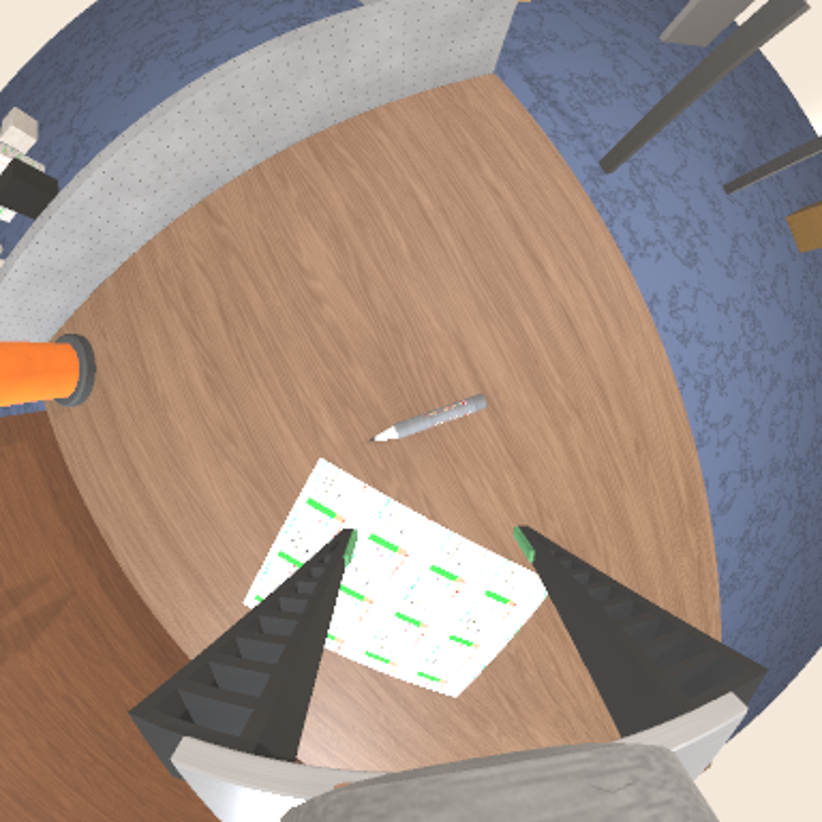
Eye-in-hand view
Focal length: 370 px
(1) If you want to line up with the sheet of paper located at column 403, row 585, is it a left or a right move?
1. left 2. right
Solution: 1
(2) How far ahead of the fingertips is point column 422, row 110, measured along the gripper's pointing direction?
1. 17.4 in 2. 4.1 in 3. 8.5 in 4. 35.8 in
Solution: 3
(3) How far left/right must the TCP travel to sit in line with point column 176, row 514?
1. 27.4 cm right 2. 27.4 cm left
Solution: 2
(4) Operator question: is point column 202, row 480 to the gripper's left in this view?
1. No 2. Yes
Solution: 2
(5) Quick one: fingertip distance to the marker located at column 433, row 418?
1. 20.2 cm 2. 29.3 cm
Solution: 1
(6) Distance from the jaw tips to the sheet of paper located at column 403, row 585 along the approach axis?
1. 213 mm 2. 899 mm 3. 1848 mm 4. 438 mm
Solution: 1
